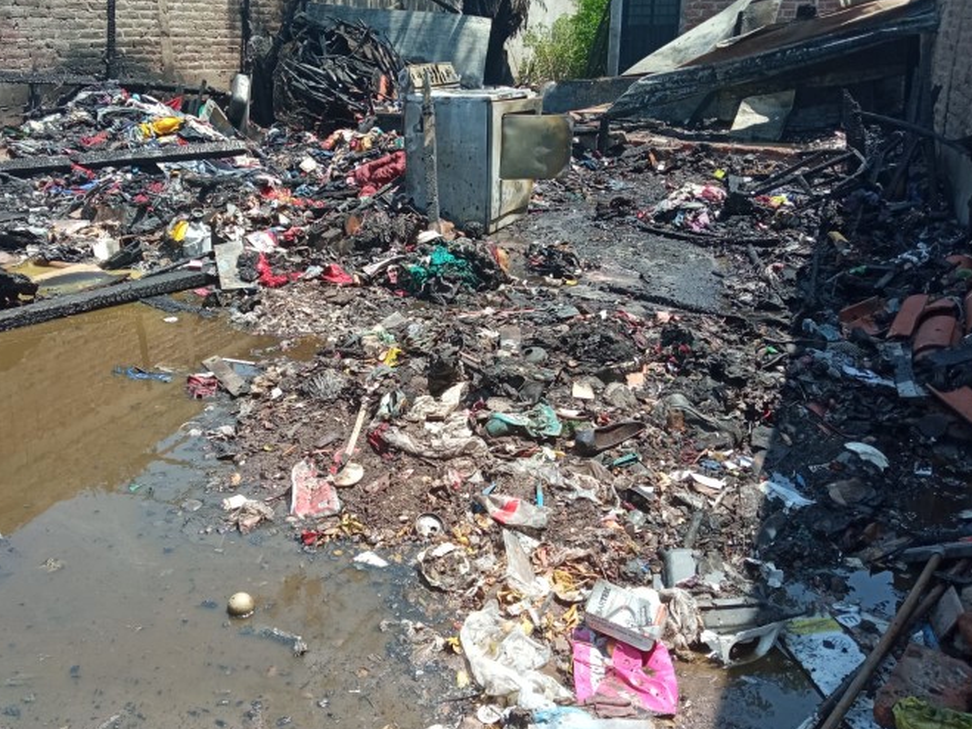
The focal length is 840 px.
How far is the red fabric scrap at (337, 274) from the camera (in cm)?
694.7
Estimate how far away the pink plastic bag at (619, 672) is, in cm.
288.7
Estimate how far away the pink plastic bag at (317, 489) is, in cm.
395.1
